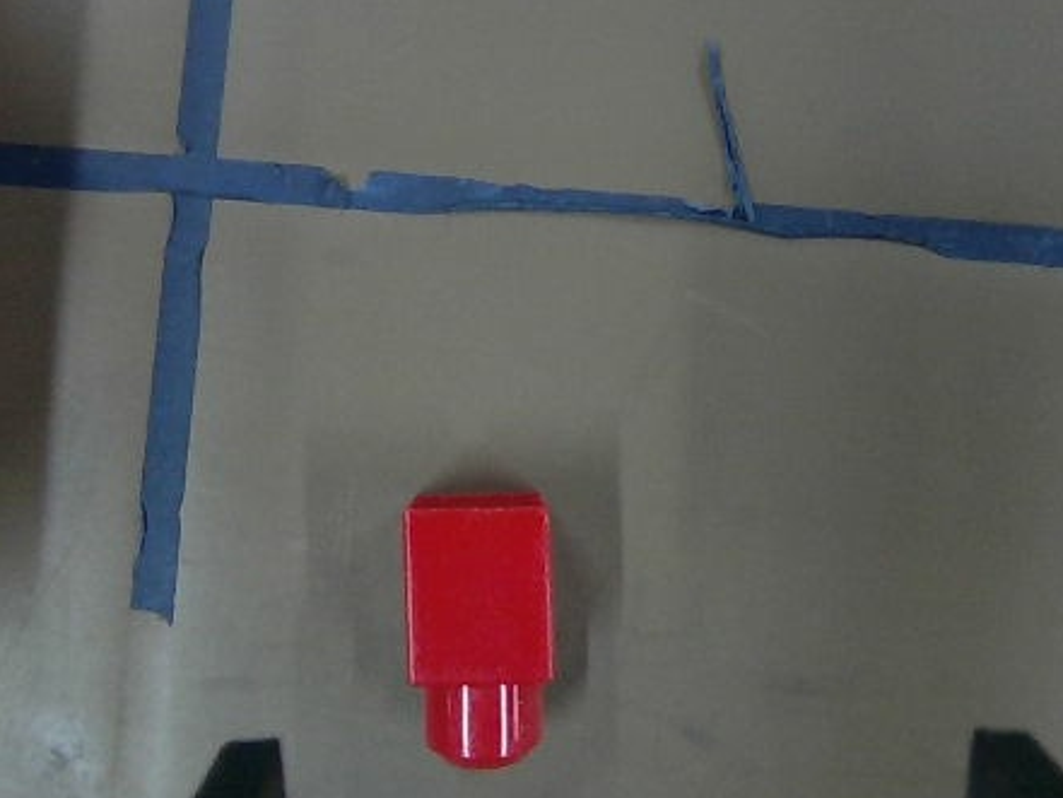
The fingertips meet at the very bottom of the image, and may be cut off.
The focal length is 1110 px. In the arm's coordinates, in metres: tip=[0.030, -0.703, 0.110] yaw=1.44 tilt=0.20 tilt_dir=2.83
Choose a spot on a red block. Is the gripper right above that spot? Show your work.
Red block: at (476, 550)
Spot straight below the gripper: (575, 648)
Offset right in the picture ≈ -0.023 m
Offset up in the picture ≈ 0.026 m
Picture right, in the arm's axes = (cos(yaw), sin(yaw)) = (cos(1.44), sin(1.44)) = (0.130, 0.991)
Picture up, in the arm's axes = (-sin(yaw), cos(yaw)) = (-0.991, 0.130)
Move = offset right · picture right + offset up · picture up = -0.023 · (0.130, 0.991) + 0.026 · (-0.991, 0.130) = (-0.029, -0.019) m
New position = tip + move = (0.030, -0.703) + (-0.029, -0.019) = (0.001, -0.722) m
Distance to move = √((-0.029)² + (-0.019)²) = 0.035 m
Lined up (within 0.02 m)? 0.035 ≥ 0.02, so no
